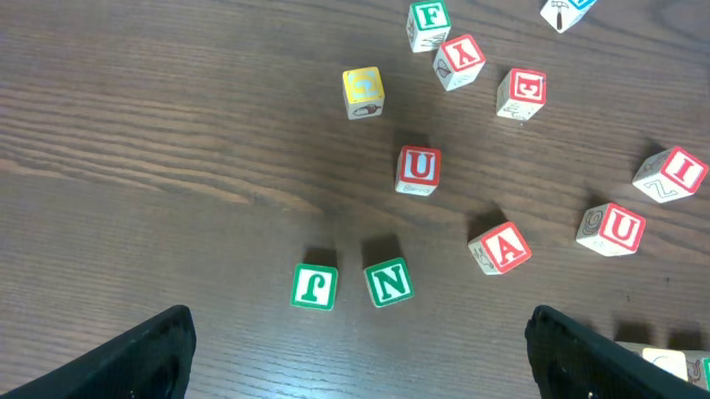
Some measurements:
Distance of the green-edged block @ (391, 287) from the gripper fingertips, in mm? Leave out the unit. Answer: 165
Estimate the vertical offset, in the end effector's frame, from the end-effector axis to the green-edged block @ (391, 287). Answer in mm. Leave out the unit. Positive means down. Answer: 96
